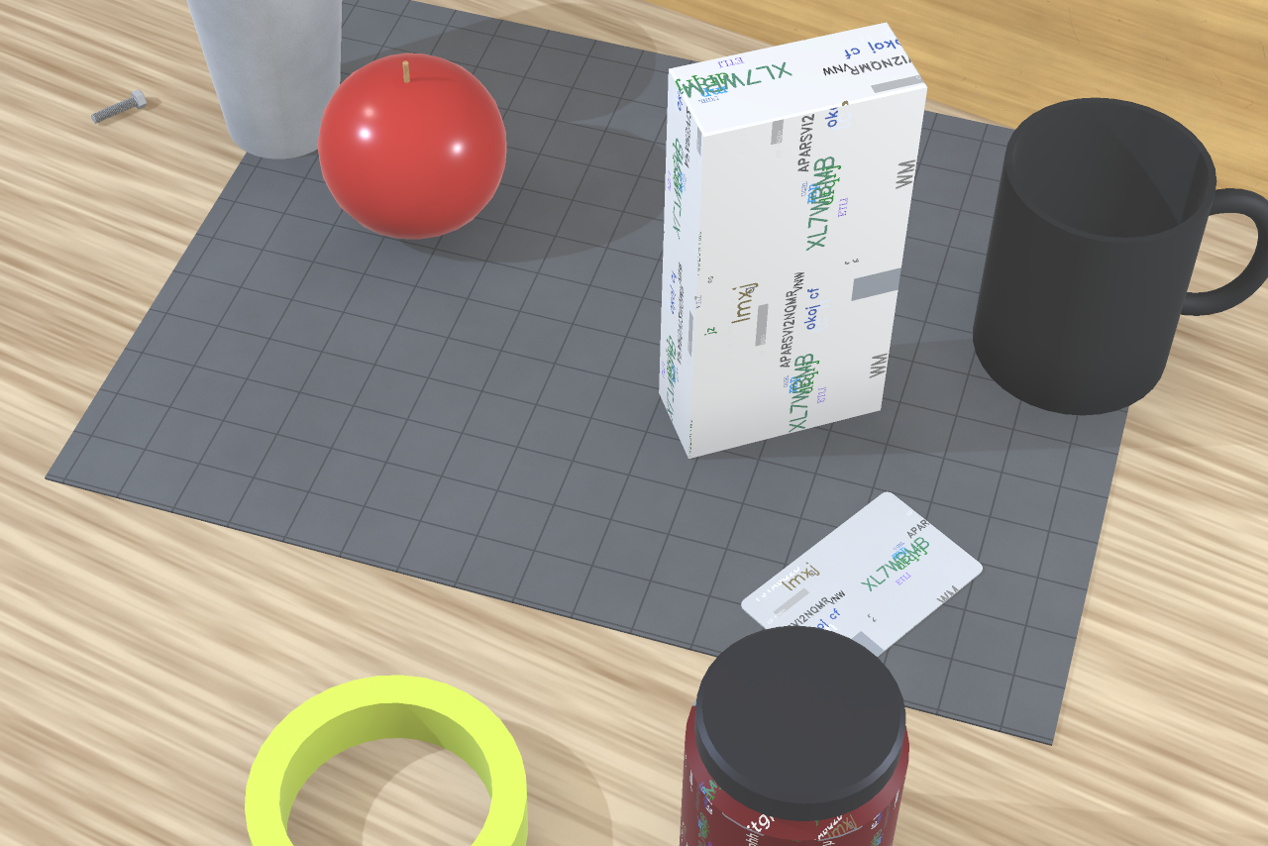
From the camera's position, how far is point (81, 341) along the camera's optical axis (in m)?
0.980

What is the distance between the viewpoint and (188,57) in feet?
3.611

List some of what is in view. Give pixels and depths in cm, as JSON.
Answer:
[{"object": "bolt", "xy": [121, 106], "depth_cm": 107.0}, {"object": "mug", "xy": [1092, 290], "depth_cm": 90.0}]

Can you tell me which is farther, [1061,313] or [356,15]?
[356,15]

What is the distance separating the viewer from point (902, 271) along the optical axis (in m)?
1.011

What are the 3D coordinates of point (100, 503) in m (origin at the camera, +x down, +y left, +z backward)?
(0.033, 0.218, -0.923)

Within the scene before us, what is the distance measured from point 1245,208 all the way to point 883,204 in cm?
16.4

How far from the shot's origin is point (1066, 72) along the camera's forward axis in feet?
4.617

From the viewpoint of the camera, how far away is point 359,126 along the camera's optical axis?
38.12 inches

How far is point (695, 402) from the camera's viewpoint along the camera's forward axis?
0.912 metres

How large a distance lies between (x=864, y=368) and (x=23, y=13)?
476 millimetres

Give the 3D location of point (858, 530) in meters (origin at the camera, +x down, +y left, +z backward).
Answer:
(0.044, -0.091, -0.915)

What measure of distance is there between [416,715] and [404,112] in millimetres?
273

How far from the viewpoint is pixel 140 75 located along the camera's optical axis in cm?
109.2

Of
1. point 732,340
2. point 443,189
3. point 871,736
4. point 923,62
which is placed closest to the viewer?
point 871,736

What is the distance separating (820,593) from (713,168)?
0.603ft

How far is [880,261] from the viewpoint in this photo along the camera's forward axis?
0.884 metres

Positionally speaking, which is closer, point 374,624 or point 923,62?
point 374,624
